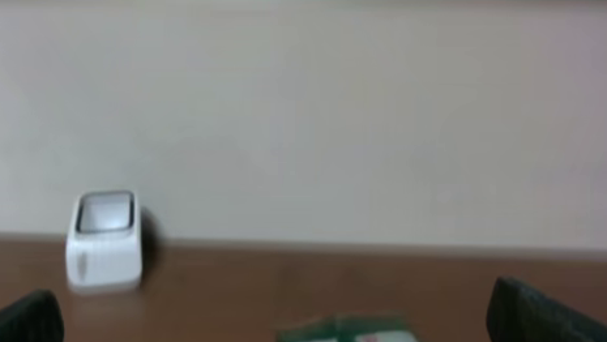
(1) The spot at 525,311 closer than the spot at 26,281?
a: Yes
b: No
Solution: a
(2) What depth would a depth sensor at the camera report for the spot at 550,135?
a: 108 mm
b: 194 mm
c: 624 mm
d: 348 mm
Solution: c
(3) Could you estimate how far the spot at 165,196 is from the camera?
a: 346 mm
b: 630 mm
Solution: b
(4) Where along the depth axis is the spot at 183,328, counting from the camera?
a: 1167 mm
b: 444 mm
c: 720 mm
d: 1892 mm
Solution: b
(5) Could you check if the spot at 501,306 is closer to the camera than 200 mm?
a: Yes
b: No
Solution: a
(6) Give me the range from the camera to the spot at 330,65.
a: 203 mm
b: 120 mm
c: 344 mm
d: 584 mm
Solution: d
